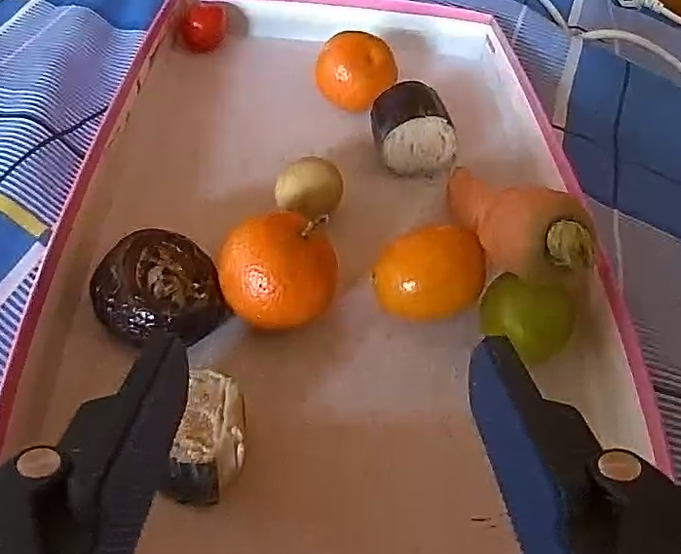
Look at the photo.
- Of point [388, 315] and point [562, 233], which one is farther from the camera? Reply in plain English.
- Point [388, 315] is further away.
- Let me know the depth of point [619, 382]. Roughly is fine. Reply in plain English.
- Roughly 18cm.
- I want to know how far point [566, 364] is from the camera. Roughly is fine. Reply in plain English.
- Roughly 21cm from the viewpoint.
- Which of point [301, 440] and point [487, 100] is at the front, depth-wise? Reply in plain English.
- Point [301, 440] is the nearer one.
- How far away from the viewer does point [259, 406] sit? Roughly is fine. Reply in plain English.
- Maybe 18cm.
